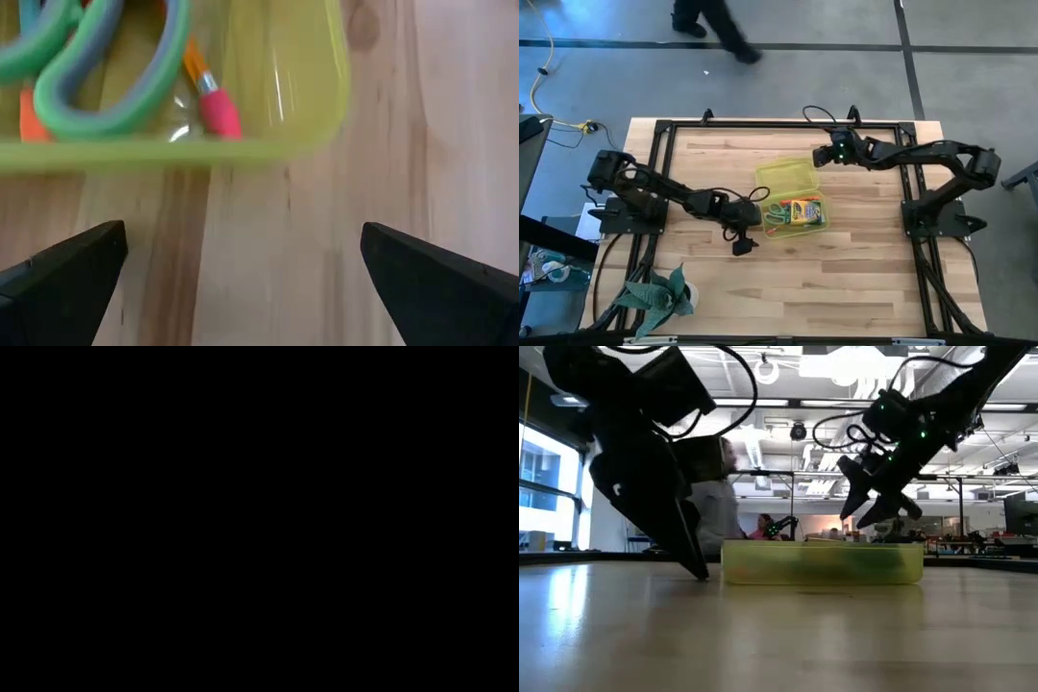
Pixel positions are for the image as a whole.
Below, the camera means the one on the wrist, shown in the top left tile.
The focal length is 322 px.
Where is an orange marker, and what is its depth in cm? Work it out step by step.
Position in the image: (32, 118)
Endpoints: (19, 96), (37, 140)
Span in pixels = √((37 - 19)² + (140 - 96)²) = 48 px
True span ≈ 1.6 cm
Distance from the camera = focal length × true span / span in pixels = 322 × 1.6 / 48 = 10.7 cm
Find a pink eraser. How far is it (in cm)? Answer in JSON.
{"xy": [211, 99], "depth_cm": 11.8}
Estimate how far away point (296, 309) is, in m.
0.120
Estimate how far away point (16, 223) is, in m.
0.105
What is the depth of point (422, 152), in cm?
14.8
